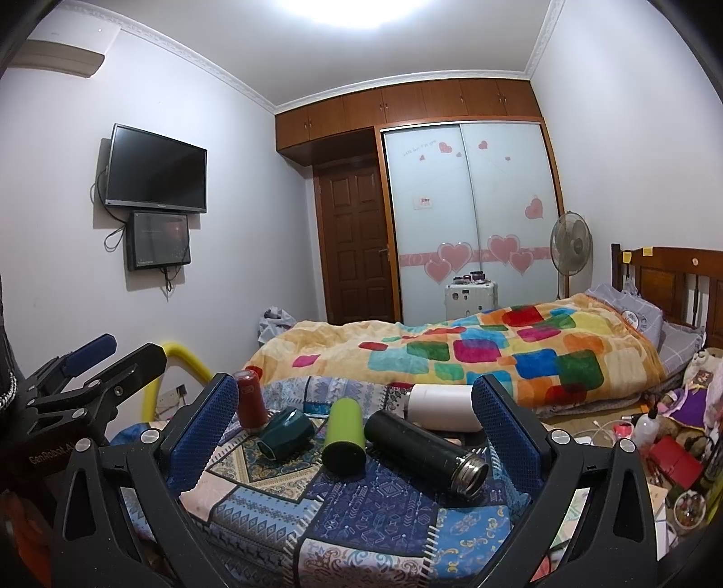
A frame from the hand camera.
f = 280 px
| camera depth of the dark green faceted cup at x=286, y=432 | 40.6 cm |
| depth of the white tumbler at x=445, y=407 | 41.4 cm |
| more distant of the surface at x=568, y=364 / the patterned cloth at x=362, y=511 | the surface at x=568, y=364 |
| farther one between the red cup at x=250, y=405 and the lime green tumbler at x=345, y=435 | the red cup |
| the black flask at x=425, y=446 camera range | 32.5 cm |
